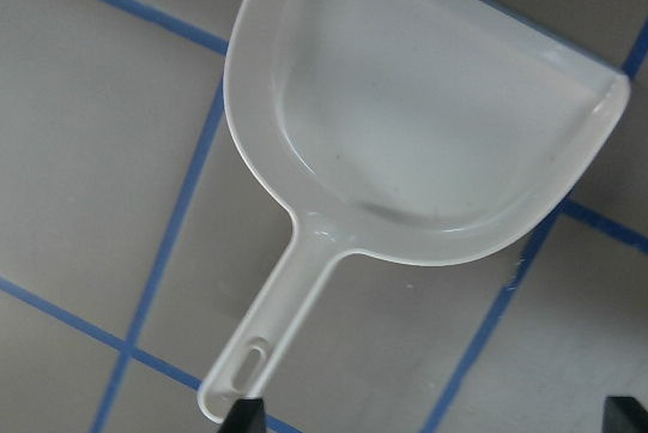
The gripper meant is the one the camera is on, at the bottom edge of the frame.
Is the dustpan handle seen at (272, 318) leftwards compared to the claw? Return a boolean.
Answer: True
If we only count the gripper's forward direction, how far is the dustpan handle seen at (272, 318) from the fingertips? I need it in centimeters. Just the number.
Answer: 18
